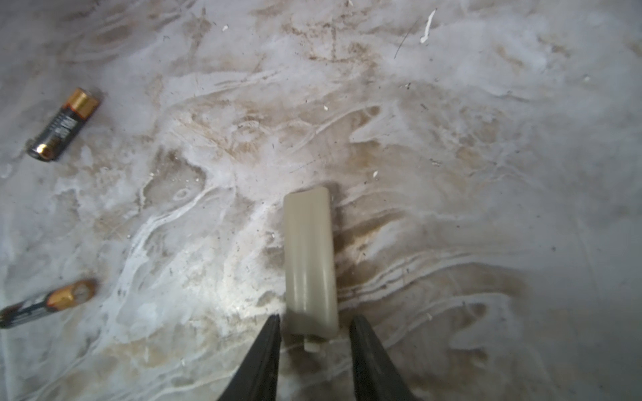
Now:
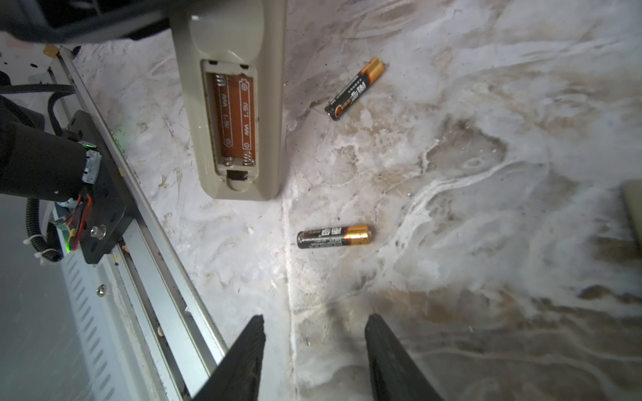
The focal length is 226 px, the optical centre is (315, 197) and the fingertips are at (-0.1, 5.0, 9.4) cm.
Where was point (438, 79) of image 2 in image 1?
[151, 108]
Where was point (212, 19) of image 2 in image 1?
out of view
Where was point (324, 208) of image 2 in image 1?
[45, 268]
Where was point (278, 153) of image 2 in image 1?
out of view
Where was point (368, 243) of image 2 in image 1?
[90, 299]
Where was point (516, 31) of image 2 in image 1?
[211, 60]
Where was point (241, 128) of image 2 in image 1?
out of view
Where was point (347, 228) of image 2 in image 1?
[53, 292]
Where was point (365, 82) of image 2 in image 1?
[72, 116]
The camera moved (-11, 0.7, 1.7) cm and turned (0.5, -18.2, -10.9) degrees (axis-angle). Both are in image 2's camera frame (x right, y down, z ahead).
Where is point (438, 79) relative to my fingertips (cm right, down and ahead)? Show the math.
Same point in image 1: (151, 108)
Lens distortion: small
Corrected for the turn = (151, 108) rotated by (-0.5, 18.2, 10.9) degrees = (258, 104)
Parallax in x = 258 − 438 = -180 px
Pixels from centre = 258 − 315 = -57 px
Depth = (focal length × move right − pixels from centre × move ahead) / parallax = (226 × (-11) − (-57) × 1.7) / (-180) = (-2486 − (-96.9)) / (-180) = -2389.1 / (-180) = 13.3 cm
Right of the camera ≈ 7.2 cm
Down from the camera ≈ -6.6 cm
Offset = (right, down, depth) − fingertips = (7.2, -6.6, 13.3) − (-0.1, 5.0, 9.4) = (7.3, -11.6, 3.9) cm
Between the fingers? no
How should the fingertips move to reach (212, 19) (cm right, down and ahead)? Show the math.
Same point in image 1: out of view, so can't triangulate
Estimated depth ≈ 9.2 cm
Right of the camera ≈ -4.2 cm
Down from the camera ≈ -6.8 cm
Offset = (right, down, depth) − fingertips = (-4.2, -6.8, 9.2) − (-0.1, 5.0, 9.4) = (-4.1, -11.8, -0.2) cm
Between the fingers? no
